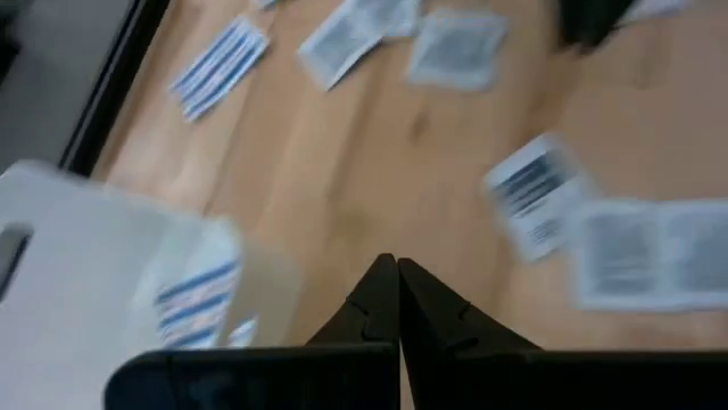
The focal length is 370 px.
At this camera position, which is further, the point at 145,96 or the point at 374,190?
the point at 145,96

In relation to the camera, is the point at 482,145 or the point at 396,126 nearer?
the point at 482,145

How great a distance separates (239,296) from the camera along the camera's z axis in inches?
9.72

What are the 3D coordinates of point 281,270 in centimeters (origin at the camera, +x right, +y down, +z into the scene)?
(-5.7, 4.1, 24.5)

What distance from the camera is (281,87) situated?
0.28m

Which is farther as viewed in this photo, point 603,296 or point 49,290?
point 49,290

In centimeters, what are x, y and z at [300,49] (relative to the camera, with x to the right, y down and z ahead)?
(-5.2, -12.4, 28.8)

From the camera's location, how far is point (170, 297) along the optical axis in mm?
261

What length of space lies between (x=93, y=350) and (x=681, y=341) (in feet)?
1.13

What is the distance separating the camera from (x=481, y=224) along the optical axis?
0.21 meters

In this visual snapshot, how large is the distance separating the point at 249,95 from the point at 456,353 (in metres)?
0.28

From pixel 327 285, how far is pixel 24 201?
0.18m

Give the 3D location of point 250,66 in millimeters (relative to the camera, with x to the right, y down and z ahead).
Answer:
(-95, -115, 299)

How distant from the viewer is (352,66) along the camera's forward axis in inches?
10.57

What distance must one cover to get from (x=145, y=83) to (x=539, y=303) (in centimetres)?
36.3

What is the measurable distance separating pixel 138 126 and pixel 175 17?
0.366 feet

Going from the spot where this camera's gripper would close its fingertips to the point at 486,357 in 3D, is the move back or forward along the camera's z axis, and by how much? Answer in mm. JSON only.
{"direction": "back", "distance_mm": 61}

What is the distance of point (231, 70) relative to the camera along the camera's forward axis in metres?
0.30

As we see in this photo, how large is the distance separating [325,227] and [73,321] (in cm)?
17.7

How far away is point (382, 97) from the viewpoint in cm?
25.6

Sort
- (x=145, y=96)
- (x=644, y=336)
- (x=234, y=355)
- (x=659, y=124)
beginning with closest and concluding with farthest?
(x=234, y=355) → (x=644, y=336) → (x=659, y=124) → (x=145, y=96)

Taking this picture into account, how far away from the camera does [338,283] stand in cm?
23.2

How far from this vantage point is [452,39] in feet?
0.82

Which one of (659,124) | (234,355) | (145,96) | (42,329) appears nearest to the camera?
(234,355)

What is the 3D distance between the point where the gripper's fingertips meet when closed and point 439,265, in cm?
11.3

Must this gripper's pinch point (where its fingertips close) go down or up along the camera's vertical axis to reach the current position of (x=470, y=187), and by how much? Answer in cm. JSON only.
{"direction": "up", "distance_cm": 3.2}

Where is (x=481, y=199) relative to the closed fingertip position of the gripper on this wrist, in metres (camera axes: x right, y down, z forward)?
(0.058, -0.024, 0.109)
